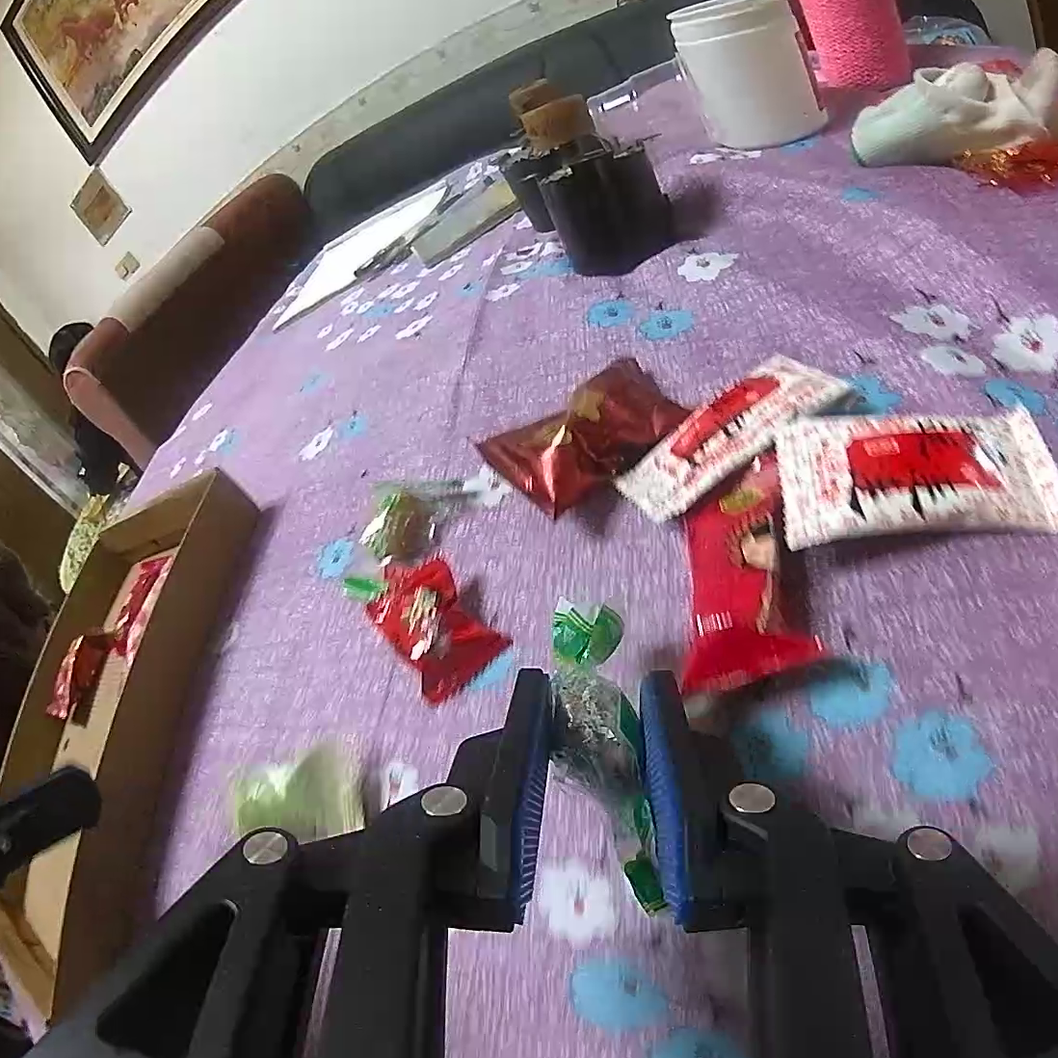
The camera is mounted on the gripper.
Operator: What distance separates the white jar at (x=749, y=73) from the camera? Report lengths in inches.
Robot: around 10.6 in
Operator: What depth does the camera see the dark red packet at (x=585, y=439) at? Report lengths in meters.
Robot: around 0.176 m
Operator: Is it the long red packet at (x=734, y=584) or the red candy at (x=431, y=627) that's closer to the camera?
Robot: the long red packet
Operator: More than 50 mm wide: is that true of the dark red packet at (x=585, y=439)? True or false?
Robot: false
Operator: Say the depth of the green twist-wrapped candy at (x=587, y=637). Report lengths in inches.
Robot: around 4.8 in
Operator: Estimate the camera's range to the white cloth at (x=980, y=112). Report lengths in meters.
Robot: around 0.177 m
